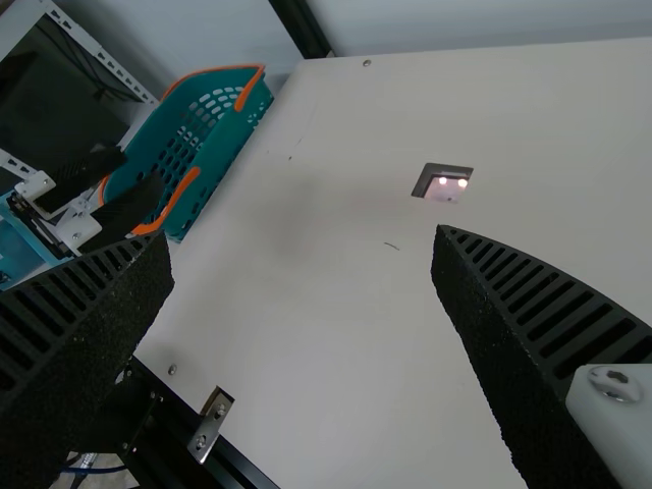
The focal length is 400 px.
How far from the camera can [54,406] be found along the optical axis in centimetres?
7.1

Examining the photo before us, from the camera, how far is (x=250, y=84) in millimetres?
697

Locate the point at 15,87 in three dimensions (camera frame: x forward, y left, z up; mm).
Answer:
(1000, 786, 397)

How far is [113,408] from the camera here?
502 mm

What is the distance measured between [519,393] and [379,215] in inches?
16.84

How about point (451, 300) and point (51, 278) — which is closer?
point (51, 278)

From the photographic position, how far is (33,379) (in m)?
0.066

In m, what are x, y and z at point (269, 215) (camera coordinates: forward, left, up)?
(0.596, 0.085, 0.043)

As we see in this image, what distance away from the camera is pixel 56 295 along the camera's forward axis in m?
0.082

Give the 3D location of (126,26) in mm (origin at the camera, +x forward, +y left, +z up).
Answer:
(1085, 549, 596)

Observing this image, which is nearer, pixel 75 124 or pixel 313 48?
pixel 313 48

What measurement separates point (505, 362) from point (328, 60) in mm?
725

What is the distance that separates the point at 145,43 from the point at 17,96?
35.1cm

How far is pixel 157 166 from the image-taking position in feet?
2.752

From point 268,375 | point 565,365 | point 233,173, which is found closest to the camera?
point 565,365

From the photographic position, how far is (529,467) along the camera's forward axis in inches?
2.91

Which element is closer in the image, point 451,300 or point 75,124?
point 451,300

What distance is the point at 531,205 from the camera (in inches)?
16.13

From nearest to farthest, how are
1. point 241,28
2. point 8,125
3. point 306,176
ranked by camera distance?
point 306,176
point 241,28
point 8,125

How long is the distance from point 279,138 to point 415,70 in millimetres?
240

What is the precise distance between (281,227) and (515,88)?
35.1 cm

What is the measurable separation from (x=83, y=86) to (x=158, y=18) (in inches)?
12.86

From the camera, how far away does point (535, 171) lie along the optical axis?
42.4 cm
